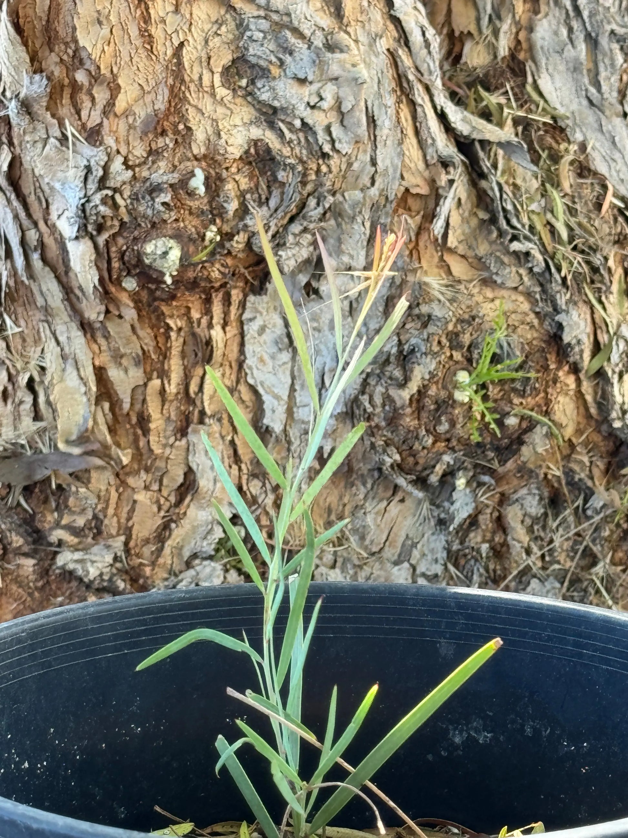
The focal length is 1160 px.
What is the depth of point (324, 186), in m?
0.574
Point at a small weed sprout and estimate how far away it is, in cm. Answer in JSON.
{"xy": [486, 376], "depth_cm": 60.6}
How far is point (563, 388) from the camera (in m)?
0.630
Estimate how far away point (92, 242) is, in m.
0.561
